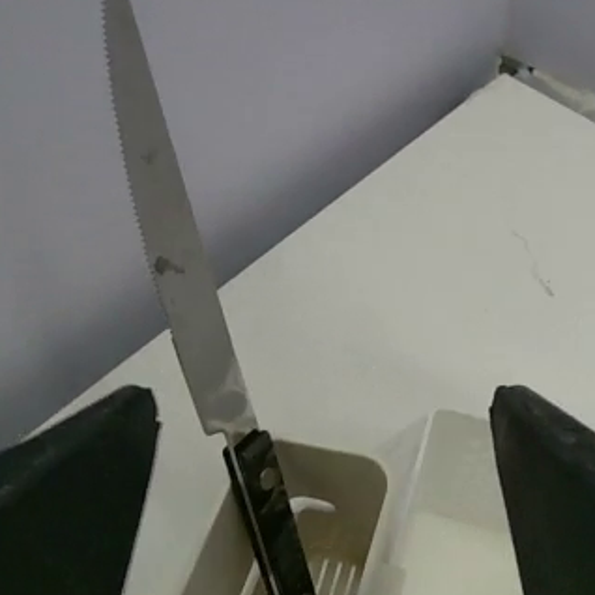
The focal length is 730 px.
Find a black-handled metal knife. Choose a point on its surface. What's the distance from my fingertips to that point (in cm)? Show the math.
Where the fingertips would meet: pixel (318, 399), depth ≈ 14.9 cm
Black-handled metal knife: pixel (174, 247), depth ≈ 16.1 cm
Ahead = object depth − fingertip depth = 16.1 − 14.9 = 1.2 cm
Right of the fingertips ≈ -3.2 cm
Down from the fingertips ≈ -3.2 cm
Total distance = √(ahead² + right² + down²) = √(1.2² + (-3.2)² + (-3.2)²) = 4.7 cm
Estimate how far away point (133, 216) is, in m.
0.355
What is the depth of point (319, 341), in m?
0.373
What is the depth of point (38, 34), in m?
0.264
